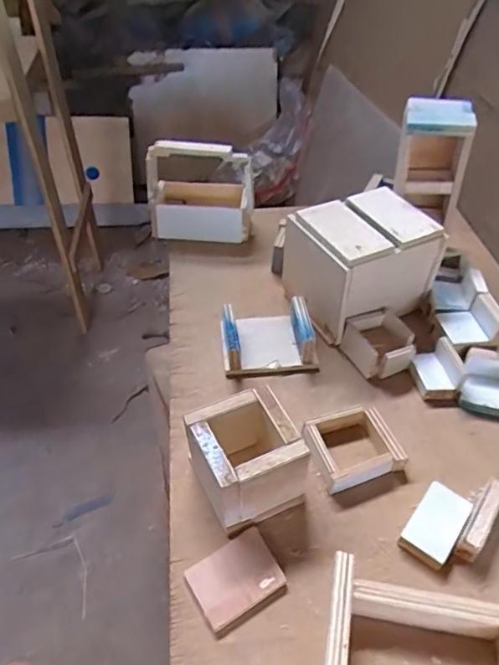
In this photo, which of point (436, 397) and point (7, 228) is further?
point (7, 228)

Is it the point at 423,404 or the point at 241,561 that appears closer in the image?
the point at 241,561

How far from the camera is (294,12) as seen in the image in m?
2.436

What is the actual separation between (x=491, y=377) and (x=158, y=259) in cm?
166.2

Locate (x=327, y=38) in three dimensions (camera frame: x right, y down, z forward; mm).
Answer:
(294, -1103, 1954)

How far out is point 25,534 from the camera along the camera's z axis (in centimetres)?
129.4

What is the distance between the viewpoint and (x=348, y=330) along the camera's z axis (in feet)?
2.210

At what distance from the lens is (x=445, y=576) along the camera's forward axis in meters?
0.484

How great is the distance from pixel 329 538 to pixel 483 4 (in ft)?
4.056

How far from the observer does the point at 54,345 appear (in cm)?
183.1

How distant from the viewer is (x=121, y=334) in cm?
181.1

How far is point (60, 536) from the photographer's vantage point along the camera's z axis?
1.286 metres

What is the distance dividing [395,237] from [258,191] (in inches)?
67.28

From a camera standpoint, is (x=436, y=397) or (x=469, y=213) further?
(x=469, y=213)

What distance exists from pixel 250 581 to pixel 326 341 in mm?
329

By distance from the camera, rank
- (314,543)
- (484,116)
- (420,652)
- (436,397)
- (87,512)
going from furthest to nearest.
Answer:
(87,512)
(484,116)
(436,397)
(314,543)
(420,652)

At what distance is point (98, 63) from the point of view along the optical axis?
2068 mm

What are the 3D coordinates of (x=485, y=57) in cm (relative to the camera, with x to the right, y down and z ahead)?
(54.4, -63.5, 120.1)

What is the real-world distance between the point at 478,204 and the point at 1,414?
1436 mm

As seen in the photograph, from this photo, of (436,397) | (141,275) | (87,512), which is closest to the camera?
(436,397)

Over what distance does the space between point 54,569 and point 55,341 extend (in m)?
0.819

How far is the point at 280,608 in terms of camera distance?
18.30 inches

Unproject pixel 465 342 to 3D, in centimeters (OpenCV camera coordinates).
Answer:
(26.8, 1.3, 64.3)
